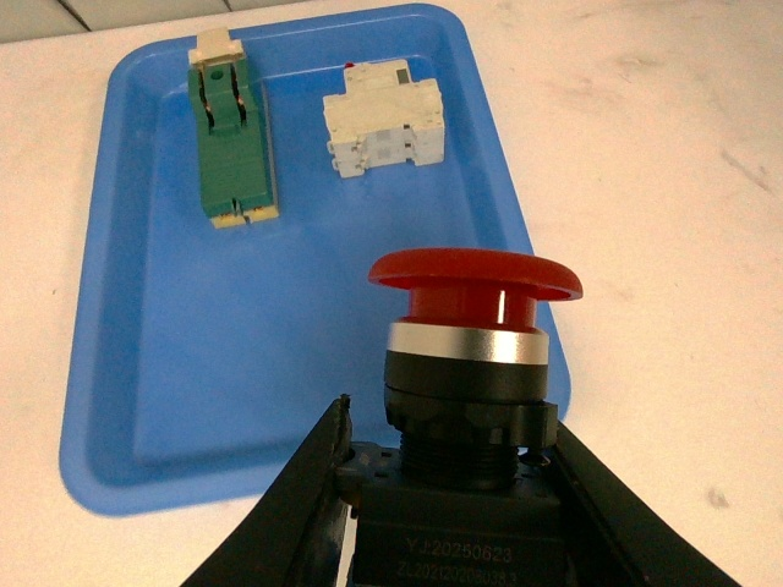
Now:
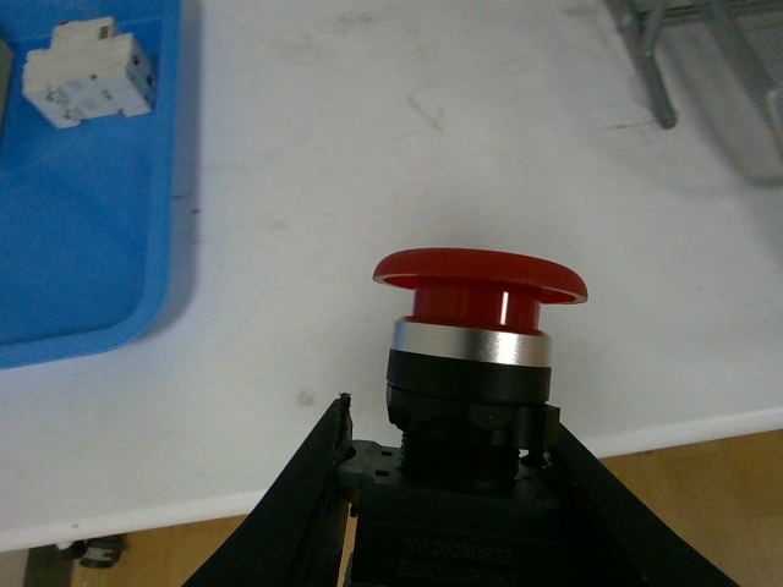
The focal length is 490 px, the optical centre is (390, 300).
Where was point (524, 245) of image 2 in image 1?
hidden
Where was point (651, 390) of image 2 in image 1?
hidden
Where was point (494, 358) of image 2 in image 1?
moved
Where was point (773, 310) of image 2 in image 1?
out of view
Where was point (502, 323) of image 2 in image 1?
moved
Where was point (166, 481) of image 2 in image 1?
out of view
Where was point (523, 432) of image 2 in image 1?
on the gripper
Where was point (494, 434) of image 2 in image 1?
on the gripper
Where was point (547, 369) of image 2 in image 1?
on the gripper
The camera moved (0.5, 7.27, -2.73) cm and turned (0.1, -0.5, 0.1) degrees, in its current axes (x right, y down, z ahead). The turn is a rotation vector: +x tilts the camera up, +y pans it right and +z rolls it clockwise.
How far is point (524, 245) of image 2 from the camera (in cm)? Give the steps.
In image 1: hidden, so can't triangulate
Depth by eye ≈ 30.7 cm
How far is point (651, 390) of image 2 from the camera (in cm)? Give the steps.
In image 1: hidden, so can't triangulate
Depth by eye ≈ 26.9 cm
